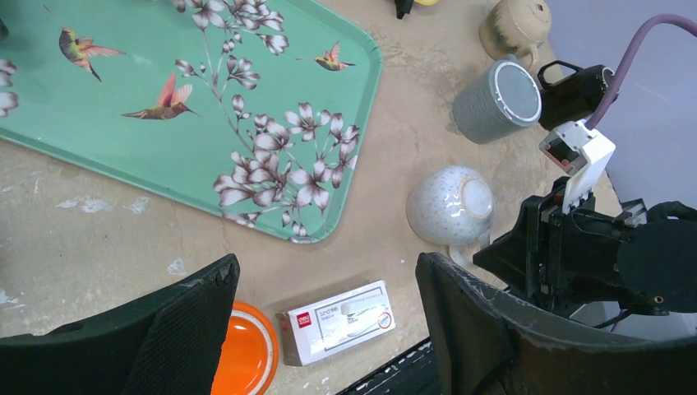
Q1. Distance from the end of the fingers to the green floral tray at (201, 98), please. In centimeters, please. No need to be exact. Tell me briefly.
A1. I'd put it at 30 cm.

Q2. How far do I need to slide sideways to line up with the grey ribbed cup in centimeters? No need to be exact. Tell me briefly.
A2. Close to 20 cm right.

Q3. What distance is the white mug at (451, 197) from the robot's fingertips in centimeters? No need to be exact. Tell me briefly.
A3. My estimate: 28 cm.

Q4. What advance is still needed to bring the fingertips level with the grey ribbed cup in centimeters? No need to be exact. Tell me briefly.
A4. 33 cm in the pointing direction.

